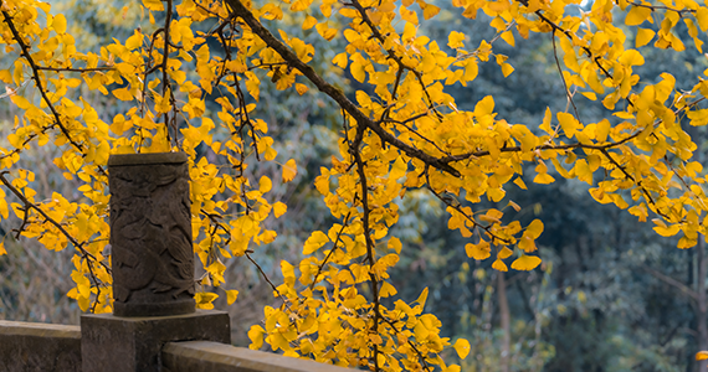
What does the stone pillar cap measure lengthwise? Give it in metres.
Best guess, 0.20 m.
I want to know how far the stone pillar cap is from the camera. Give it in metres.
Maybe 2.76 m.
